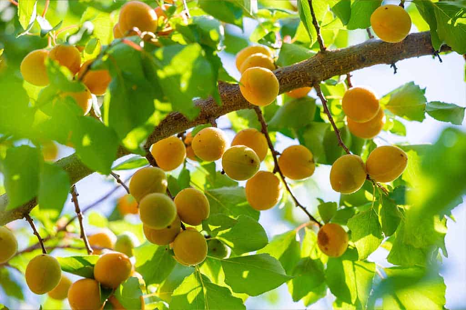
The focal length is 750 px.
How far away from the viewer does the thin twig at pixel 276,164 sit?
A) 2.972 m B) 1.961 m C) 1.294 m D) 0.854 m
D) 0.854 m
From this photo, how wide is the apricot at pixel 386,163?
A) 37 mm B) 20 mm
A) 37 mm
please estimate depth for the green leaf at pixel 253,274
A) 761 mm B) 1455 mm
A) 761 mm
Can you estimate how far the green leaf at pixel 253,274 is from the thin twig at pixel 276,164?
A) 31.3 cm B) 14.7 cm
B) 14.7 cm
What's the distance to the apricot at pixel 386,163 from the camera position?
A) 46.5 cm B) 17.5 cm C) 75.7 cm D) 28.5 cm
C) 75.7 cm
